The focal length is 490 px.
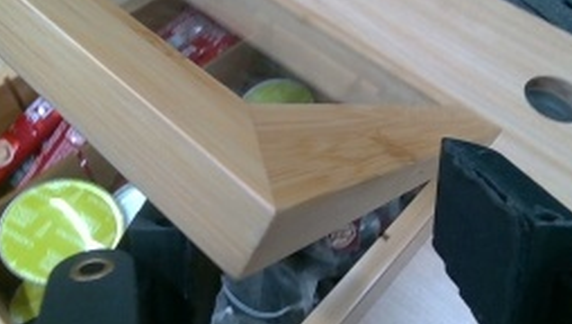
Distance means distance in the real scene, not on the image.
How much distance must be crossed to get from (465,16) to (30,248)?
15.28 inches

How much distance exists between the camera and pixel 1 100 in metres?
0.270

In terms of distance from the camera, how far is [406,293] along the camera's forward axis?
0.287 metres

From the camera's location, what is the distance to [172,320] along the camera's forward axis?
0.076 m

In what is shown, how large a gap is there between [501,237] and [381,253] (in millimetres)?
147

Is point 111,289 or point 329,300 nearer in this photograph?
point 111,289

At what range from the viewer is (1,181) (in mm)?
274

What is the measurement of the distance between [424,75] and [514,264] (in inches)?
13.22

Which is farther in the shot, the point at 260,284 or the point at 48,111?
the point at 48,111

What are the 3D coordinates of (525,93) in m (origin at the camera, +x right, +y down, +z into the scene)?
(0.194, -0.056, 0.392)

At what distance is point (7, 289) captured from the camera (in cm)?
25.1

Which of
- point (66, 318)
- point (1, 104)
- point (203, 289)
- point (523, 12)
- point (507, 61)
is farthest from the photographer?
point (523, 12)

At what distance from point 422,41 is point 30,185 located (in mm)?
318

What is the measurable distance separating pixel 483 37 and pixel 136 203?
32.8cm

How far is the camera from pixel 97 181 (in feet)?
0.859

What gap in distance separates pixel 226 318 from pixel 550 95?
321 millimetres

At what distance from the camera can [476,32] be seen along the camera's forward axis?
1.382 ft

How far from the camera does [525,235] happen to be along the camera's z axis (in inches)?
2.77

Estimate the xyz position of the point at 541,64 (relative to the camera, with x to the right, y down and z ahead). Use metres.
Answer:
(0.214, -0.082, 0.404)

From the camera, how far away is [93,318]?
0.059 m

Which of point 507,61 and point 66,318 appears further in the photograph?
point 507,61

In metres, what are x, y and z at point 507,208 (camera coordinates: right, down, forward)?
(0.034, 0.007, 0.074)

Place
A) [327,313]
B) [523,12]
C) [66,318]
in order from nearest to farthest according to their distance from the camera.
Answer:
[66,318], [327,313], [523,12]
